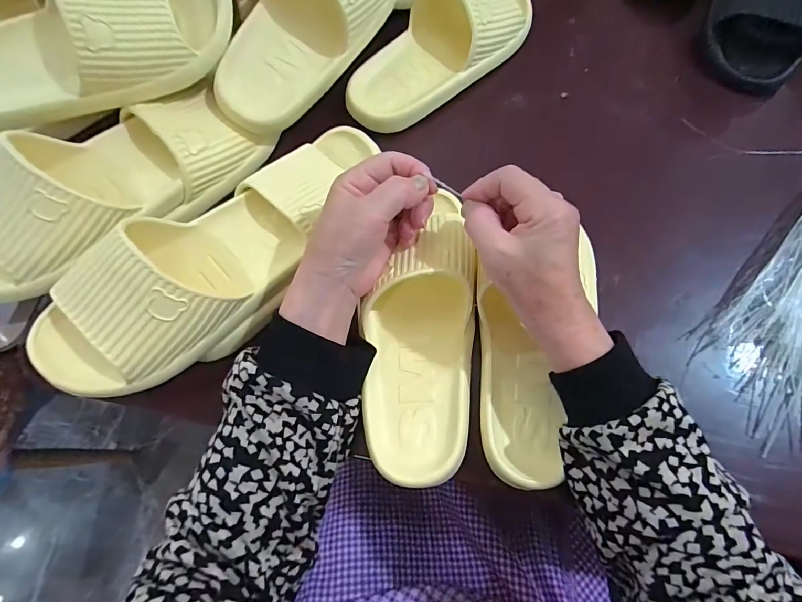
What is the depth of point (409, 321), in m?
0.30
